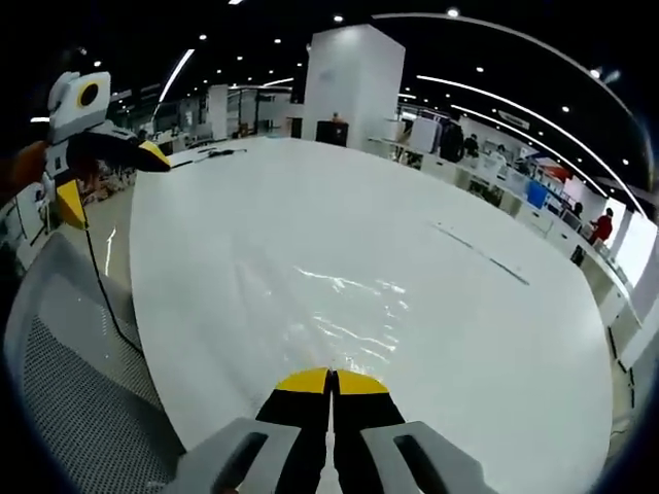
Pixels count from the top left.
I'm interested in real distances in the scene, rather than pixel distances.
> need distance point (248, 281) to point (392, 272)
About 20.8cm
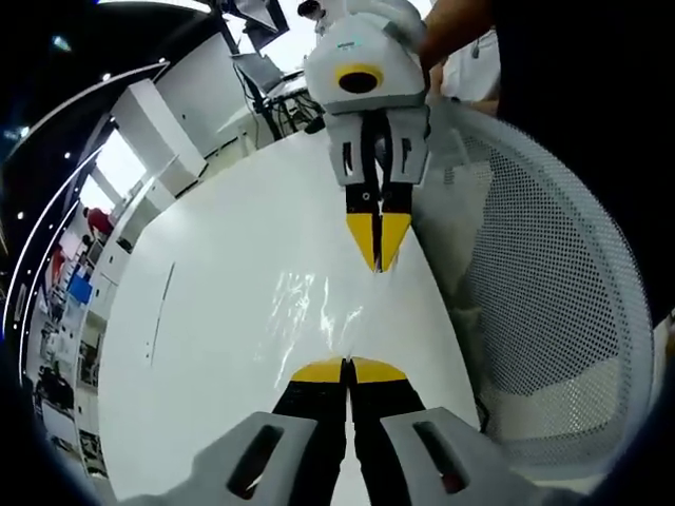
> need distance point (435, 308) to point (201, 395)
About 36.4cm
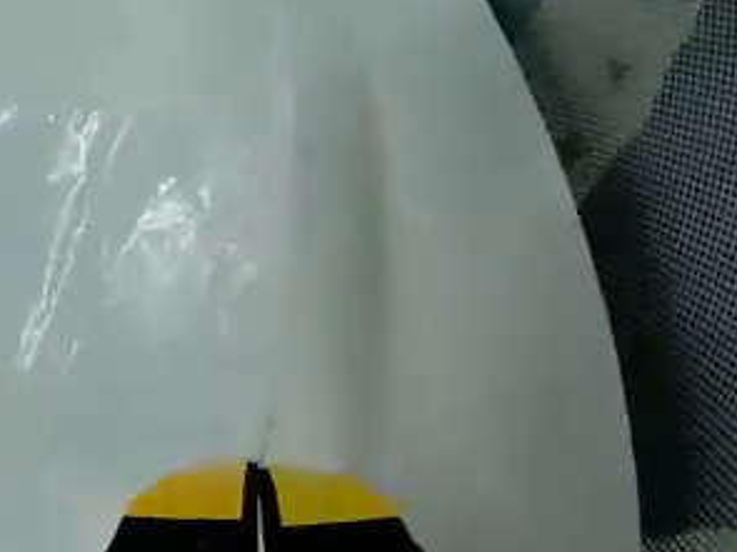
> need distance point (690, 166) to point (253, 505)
About 22.7cm
